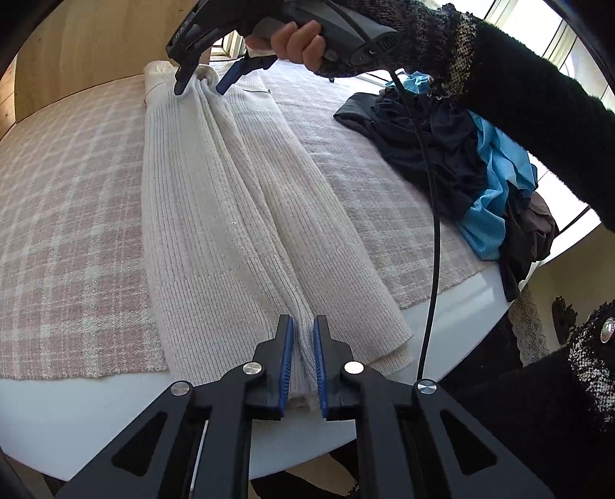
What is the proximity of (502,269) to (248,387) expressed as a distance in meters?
0.373

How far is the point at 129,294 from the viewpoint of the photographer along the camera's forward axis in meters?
0.117

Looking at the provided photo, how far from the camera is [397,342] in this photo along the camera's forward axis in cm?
13.0

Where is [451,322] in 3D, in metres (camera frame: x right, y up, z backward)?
(0.140, -0.060, -0.188)

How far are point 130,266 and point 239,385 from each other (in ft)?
0.378

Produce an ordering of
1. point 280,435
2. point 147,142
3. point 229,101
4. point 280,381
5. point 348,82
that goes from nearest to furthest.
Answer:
point 280,381
point 280,435
point 147,142
point 229,101
point 348,82

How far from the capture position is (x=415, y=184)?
0.283 meters

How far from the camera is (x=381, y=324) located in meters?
0.134

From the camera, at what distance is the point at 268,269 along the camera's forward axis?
0.131 meters

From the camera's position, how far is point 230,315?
0.119m

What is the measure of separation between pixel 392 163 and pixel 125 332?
13.21 inches

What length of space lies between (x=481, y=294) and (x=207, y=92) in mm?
401

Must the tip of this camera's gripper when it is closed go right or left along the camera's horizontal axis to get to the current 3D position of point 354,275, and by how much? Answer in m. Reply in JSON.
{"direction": "right", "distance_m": 0.032}

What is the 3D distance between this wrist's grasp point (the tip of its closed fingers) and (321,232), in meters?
0.060

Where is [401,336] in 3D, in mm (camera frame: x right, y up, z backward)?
(60, -47, -132)

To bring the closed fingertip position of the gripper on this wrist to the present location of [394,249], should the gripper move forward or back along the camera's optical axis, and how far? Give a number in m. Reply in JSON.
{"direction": "forward", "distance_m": 0.076}

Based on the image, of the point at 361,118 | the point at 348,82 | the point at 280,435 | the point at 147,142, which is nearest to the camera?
the point at 280,435

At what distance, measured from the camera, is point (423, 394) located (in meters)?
0.061

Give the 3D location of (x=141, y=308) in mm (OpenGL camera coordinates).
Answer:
(-97, -30, -116)

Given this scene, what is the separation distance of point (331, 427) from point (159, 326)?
0.117m

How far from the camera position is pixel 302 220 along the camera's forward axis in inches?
6.23

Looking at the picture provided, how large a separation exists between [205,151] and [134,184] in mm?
69

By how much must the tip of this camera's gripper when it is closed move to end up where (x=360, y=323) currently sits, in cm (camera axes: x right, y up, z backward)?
(3.4, -0.3, -0.3)

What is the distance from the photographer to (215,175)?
6.01 inches

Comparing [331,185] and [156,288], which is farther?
[331,185]

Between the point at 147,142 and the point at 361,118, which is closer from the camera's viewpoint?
the point at 147,142
